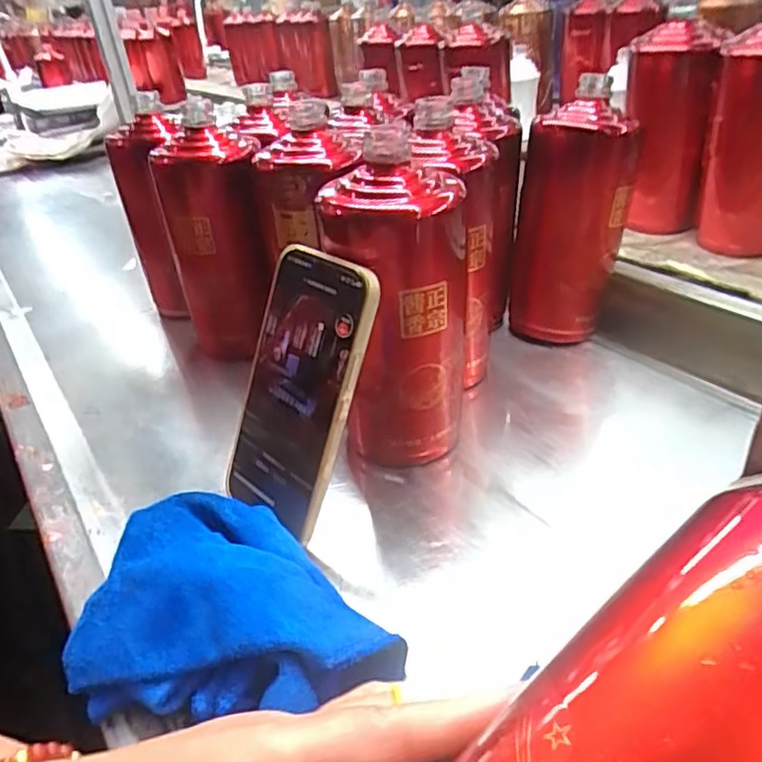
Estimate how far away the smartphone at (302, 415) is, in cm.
35.1
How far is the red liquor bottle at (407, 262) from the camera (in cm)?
37.4
